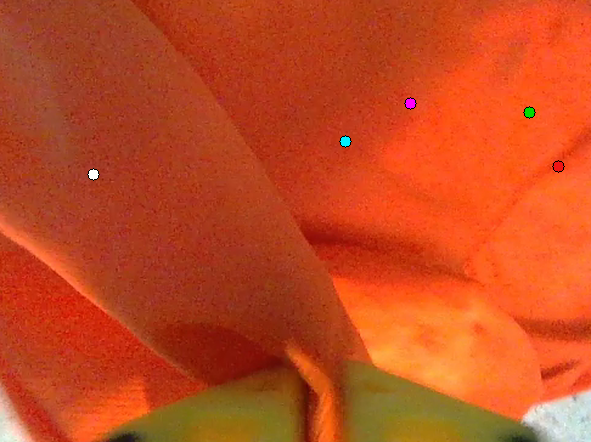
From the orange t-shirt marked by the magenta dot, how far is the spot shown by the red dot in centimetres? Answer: about 8.4 cm
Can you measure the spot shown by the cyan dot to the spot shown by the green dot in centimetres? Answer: about 9.9 cm
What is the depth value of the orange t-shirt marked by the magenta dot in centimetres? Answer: about 23.8 cm
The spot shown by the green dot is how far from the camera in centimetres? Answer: about 24.0 cm
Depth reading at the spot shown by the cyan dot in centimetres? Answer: about 23.4 cm
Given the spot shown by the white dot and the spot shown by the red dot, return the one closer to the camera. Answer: the spot shown by the white dot
